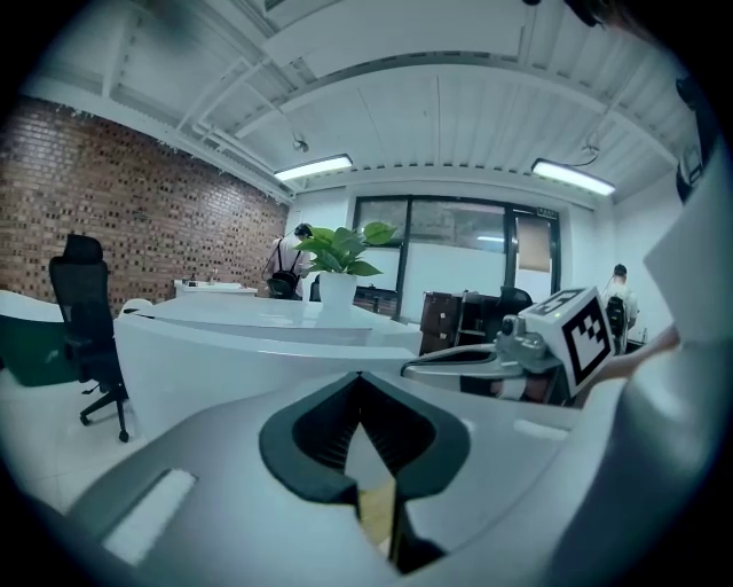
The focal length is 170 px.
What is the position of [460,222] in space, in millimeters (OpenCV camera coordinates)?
(1550, -1093, 2450)

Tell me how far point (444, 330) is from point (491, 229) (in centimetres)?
208.1

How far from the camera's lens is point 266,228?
278.1 cm

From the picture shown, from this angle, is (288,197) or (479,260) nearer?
(479,260)

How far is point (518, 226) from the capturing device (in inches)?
83.49

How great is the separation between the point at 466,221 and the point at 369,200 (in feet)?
5.571

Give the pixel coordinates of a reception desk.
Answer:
(229, 345)

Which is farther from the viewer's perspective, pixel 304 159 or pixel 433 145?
pixel 304 159

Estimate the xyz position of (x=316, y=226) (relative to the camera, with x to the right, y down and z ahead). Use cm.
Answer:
(-86.0, -118.5, 299.0)

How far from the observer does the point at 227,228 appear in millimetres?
2112

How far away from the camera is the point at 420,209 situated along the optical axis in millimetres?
2636

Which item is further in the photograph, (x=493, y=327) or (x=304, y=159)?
(x=304, y=159)

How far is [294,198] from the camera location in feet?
10.271

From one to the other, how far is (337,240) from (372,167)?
288.4cm

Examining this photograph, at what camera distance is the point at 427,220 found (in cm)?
261.4

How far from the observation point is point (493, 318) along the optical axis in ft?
3.580

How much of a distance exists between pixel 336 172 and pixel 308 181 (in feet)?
1.997

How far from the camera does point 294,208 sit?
3.136 meters
